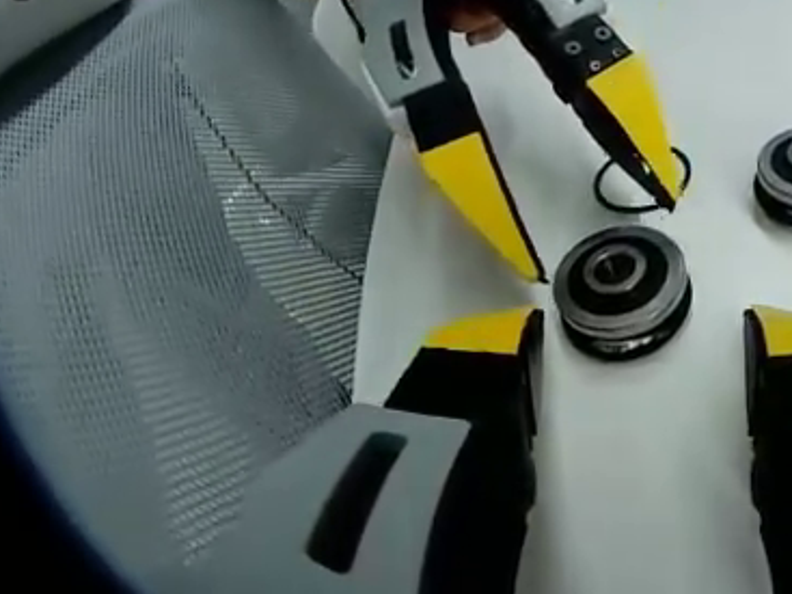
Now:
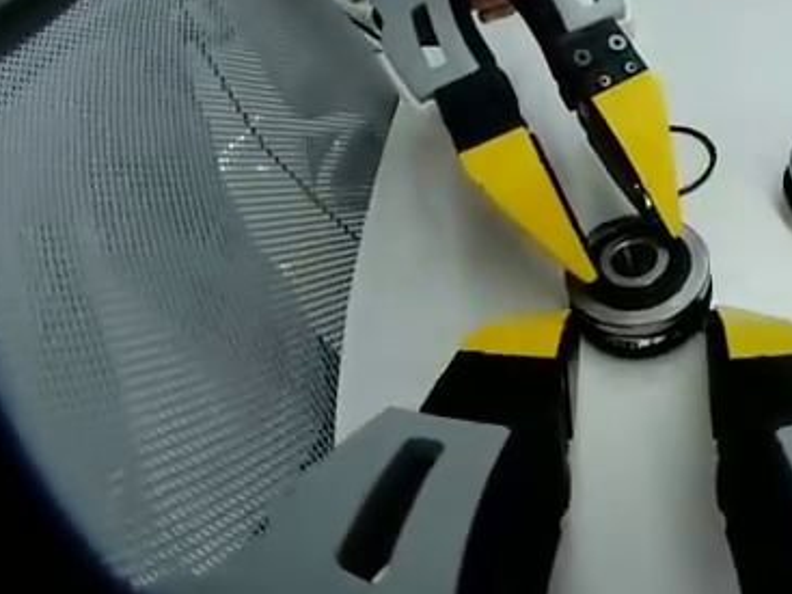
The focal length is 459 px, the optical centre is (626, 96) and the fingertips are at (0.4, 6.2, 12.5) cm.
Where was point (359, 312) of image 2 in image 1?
[366, 349]
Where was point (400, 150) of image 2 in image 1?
[394, 183]
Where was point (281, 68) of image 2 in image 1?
[275, 117]
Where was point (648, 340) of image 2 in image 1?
[634, 342]
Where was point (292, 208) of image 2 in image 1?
[298, 257]
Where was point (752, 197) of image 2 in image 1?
[723, 203]
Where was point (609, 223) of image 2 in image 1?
[594, 236]
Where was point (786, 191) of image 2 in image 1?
[756, 194]
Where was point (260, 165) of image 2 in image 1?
[264, 218]
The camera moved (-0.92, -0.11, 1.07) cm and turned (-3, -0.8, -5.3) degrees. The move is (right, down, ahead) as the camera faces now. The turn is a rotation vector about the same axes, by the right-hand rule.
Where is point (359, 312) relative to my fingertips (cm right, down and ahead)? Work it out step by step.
In image 1: (366, 349)
Lens distortion: too large to triangulate
Depth ≈ 13.6 cm
Right of the camera ≈ -10.0 cm
Down from the camera ≈ 8.1 cm
From the fingertips = (right, down, depth) − fingertips = (-10.0, 8.1, 13.6) − (0.4, 6.2, 12.5) = (-10.4, 1.9, 1.1) cm
Would the fingertips close on that exact spot? no
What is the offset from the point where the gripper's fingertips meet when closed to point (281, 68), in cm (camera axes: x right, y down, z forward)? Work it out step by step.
In image 1: (275, 117)
Lens distortion: too large to triangulate
Depth ≈ 20.3 cm
Right of the camera ≈ -19.3 cm
Down from the camera ≈ -1.6 cm
From the fingertips = (right, down, depth) − fingertips = (-19.3, -1.6, 20.3) − (0.4, 6.2, 12.5) = (-19.7, -7.8, 7.8) cm
Would the fingertips close on that exact spot? no
